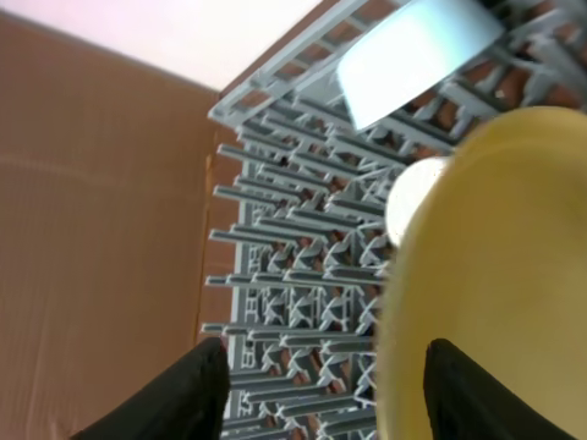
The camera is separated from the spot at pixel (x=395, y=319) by 0.113 m.
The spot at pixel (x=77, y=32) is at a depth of 0.672 m.
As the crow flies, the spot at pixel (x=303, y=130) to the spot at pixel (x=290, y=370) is 0.277 m.
